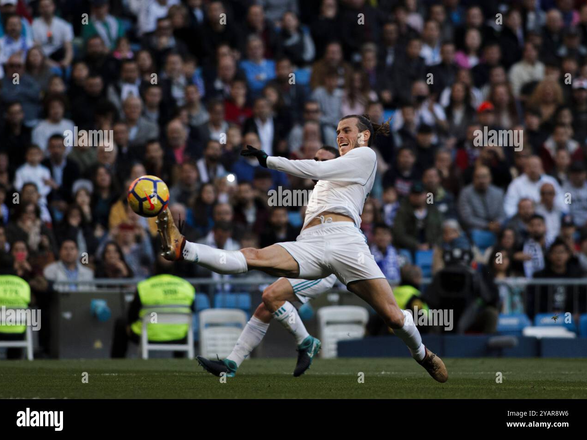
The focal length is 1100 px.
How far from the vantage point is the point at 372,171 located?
31.2ft

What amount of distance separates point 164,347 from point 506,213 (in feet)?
22.3

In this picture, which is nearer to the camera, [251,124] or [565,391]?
[565,391]

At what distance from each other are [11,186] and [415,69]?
809cm

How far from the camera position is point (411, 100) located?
20205 mm

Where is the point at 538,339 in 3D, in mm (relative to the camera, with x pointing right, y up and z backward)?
(3528, -1726, -15823)

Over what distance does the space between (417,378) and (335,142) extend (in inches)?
340

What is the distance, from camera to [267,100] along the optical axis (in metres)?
18.4

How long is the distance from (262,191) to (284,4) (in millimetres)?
5545

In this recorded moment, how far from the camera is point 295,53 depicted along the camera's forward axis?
2027 centimetres

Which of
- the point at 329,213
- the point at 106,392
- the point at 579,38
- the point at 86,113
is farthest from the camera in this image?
the point at 579,38

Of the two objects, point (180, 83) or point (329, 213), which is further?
point (180, 83)

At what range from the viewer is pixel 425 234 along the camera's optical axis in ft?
58.0

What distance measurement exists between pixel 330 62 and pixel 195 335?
6.20m

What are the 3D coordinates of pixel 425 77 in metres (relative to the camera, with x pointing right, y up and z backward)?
(2.46, 2.65, -20.42)

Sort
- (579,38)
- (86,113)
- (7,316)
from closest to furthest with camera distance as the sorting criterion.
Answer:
(7,316) → (86,113) → (579,38)

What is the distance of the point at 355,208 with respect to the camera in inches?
375

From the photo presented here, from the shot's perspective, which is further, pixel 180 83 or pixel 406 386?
pixel 180 83

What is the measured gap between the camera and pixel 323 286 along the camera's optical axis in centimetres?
1071

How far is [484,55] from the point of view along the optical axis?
21550 mm

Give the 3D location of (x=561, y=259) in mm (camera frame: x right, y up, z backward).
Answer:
(4120, -608, -16863)

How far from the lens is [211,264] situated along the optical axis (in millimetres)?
8601

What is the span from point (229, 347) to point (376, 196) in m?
4.56
